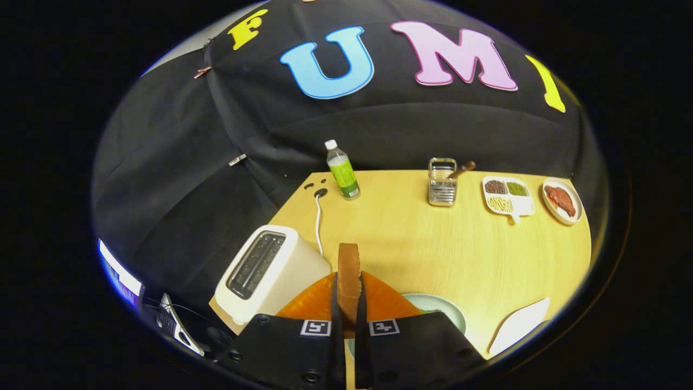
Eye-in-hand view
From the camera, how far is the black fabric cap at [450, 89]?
I can't find the black fabric cap in this picture.
Locate the green-labelled bottle and estimate the distance from the camera (cm).
[342, 171], 50.6 cm
From where this photo was taken, how far away is point [282, 98]?
It's roughly 57.4 cm from the lens.
the depth at point [416, 161]?
61.4 cm.
What is the Euclidean distance between the wooden table at [433, 249] and point [472, 180]?
It's about 31.3 cm.
Point to a cream toaster.
[268, 273]
